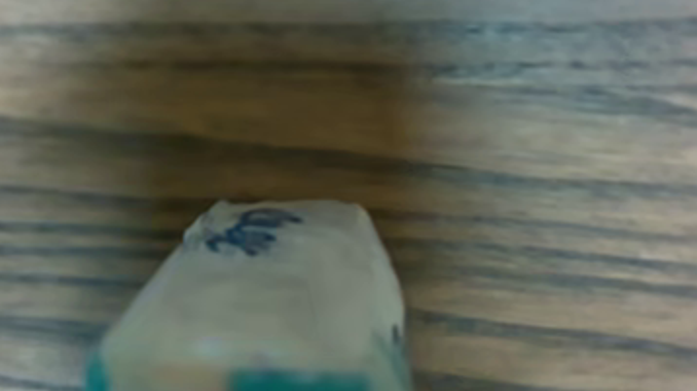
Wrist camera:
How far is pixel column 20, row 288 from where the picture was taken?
Estimated at 0.093 m.

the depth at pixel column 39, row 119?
Its depth is about 0.088 m.

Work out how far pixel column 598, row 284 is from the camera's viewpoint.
It's 0.096 m away.

